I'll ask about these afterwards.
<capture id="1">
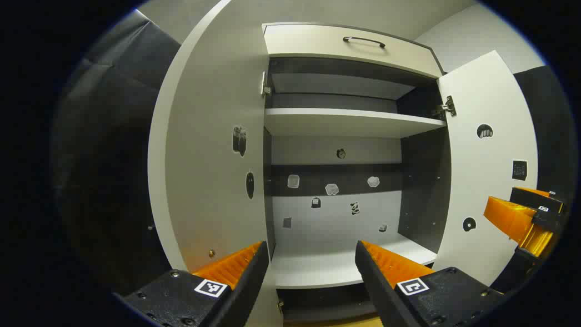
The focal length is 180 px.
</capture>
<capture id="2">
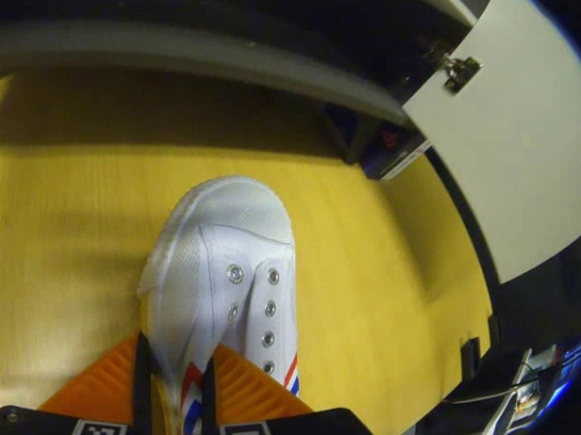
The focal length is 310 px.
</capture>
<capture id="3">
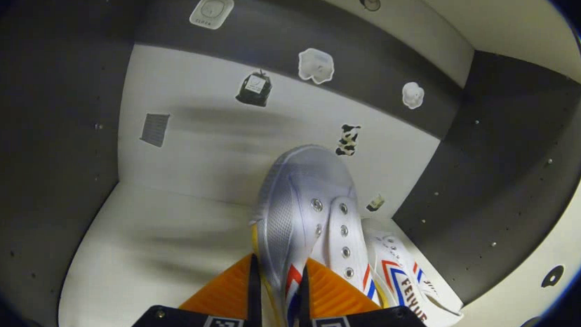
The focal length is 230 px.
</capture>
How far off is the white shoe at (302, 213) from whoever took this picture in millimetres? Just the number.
134
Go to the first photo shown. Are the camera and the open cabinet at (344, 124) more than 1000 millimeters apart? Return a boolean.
False
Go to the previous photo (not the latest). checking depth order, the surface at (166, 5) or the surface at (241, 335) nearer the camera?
surface at (241, 335)
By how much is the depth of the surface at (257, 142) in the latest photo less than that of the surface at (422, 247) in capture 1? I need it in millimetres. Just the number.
136
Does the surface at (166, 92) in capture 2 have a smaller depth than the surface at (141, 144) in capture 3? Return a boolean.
False
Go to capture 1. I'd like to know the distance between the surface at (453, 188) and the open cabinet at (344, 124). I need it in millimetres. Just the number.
366
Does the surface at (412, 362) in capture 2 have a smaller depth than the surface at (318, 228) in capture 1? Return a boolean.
True
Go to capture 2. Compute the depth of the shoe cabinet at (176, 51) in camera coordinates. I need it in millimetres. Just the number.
170
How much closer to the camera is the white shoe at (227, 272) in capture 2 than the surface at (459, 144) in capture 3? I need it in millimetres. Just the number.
176
